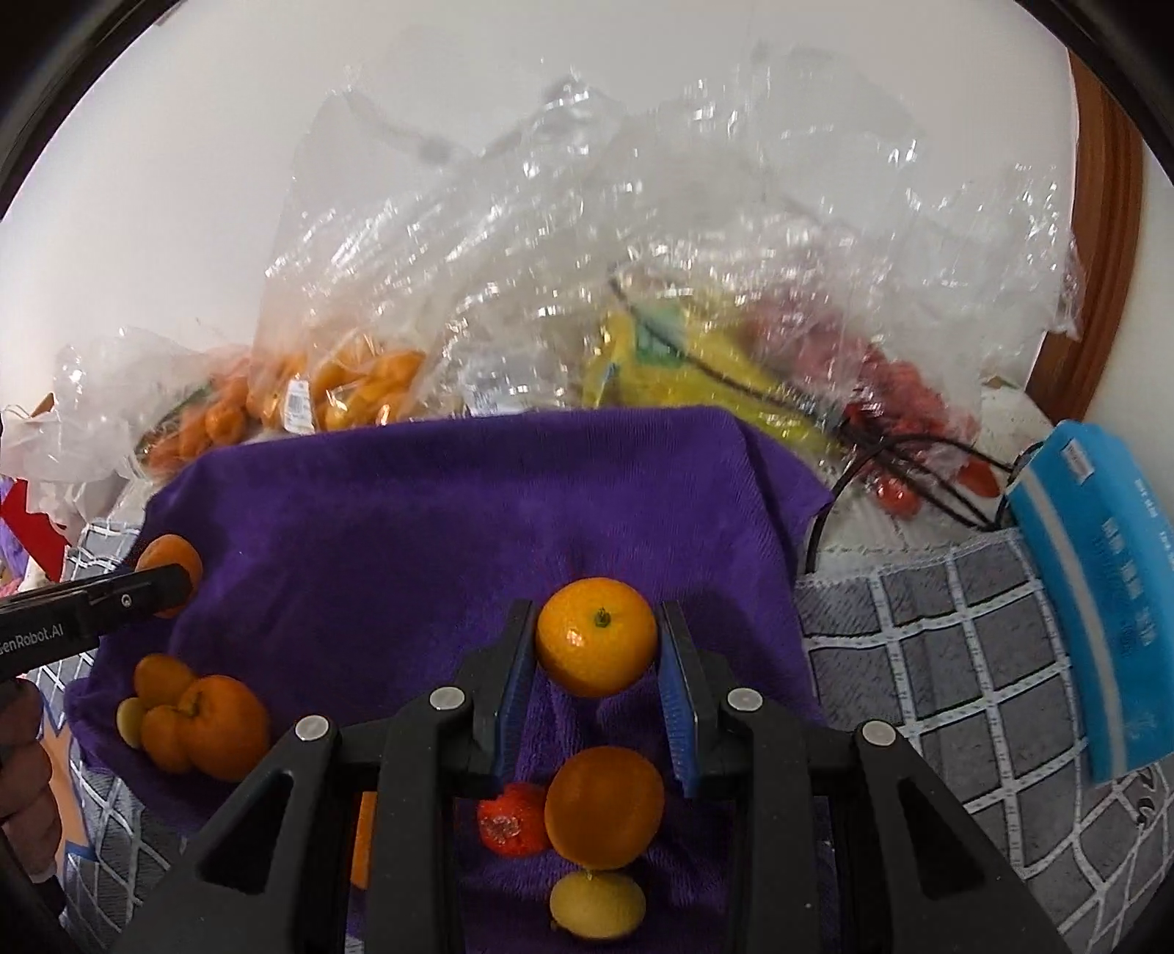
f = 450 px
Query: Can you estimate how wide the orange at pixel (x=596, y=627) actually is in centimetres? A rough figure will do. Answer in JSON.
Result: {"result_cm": 3}
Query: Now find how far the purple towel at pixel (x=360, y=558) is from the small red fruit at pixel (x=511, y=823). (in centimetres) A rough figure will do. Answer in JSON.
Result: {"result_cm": 14}
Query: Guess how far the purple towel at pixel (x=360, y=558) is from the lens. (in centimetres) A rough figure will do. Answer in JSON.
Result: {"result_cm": 19}
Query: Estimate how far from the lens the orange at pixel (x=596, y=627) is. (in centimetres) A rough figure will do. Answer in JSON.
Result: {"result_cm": 10}
